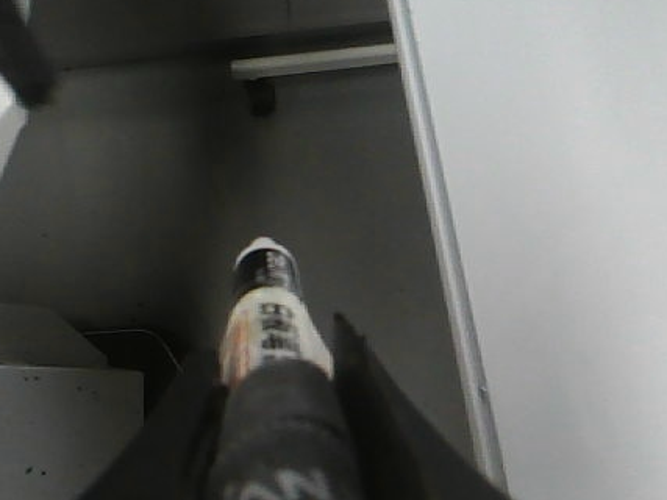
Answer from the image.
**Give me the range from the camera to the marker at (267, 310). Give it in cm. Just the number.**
12.3

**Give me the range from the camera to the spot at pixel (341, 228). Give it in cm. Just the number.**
116.6

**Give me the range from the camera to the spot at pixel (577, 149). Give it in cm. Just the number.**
39.1

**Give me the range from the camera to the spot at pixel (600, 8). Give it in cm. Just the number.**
38.2

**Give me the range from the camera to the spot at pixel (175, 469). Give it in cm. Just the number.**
7.9

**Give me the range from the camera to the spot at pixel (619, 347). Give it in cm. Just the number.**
36.5

